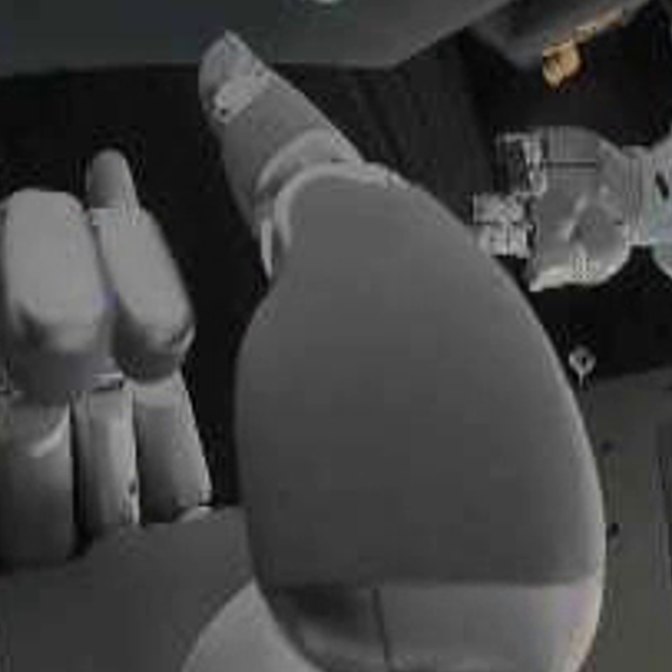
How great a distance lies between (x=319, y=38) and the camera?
17.05 inches

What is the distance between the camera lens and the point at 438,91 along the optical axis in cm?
186.6

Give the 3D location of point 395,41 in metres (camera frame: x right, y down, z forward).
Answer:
(0.100, -0.331, 0.591)

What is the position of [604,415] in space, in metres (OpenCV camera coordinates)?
(1.732, 0.438, 2.699)

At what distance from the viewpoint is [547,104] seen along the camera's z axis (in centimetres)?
235.9

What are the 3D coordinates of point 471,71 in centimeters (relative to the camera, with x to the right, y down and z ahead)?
(79.7, -111.8, 227.5)

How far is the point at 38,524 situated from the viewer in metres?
0.081

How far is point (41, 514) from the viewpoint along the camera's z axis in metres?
0.081

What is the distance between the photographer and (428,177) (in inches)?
66.44

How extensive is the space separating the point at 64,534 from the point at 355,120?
4.390 feet

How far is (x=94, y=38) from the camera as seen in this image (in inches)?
8.73

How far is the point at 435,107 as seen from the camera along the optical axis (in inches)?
71.58

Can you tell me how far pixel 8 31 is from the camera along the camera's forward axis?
0.540 ft
